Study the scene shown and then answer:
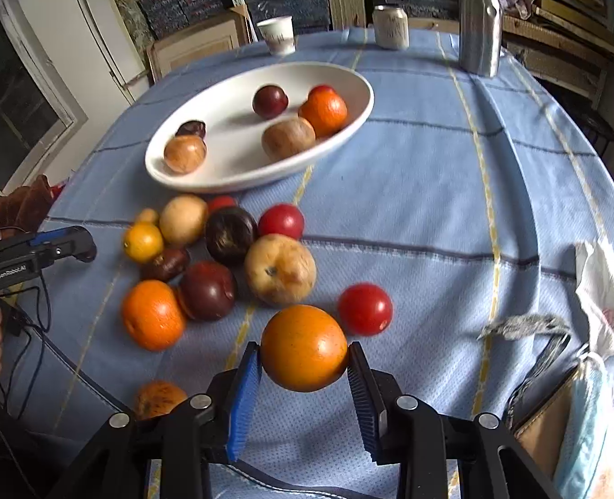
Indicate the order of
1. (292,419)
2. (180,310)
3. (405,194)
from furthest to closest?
(405,194) > (180,310) > (292,419)

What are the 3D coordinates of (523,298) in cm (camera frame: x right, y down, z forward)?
(13.8, 2.7, 13.7)

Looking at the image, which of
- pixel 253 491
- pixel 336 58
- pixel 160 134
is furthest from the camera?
pixel 336 58

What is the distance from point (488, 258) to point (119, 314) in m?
0.295

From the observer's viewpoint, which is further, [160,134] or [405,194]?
[160,134]

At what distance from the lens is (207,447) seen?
5.6 centimetres

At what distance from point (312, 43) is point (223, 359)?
0.639 m

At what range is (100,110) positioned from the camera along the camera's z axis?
40.83 inches

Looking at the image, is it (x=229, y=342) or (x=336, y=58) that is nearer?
(x=229, y=342)

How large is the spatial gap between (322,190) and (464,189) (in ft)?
0.391

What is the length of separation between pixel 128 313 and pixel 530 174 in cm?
35.3

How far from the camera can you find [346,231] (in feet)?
0.654

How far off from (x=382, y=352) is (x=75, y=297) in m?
0.311

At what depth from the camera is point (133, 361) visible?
0.173m

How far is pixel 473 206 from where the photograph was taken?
190mm

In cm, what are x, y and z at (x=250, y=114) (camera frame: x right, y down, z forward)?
(-6.8, -16.8, 31.3)

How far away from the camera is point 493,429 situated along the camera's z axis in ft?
0.175

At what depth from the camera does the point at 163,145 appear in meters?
0.289

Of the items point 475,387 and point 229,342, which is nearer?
point 475,387

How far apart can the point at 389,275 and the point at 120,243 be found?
0.873 ft

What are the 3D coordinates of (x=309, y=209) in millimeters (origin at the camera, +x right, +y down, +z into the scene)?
(2, -31, 218)

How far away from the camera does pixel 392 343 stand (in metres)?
0.149

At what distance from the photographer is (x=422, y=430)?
2.25 inches
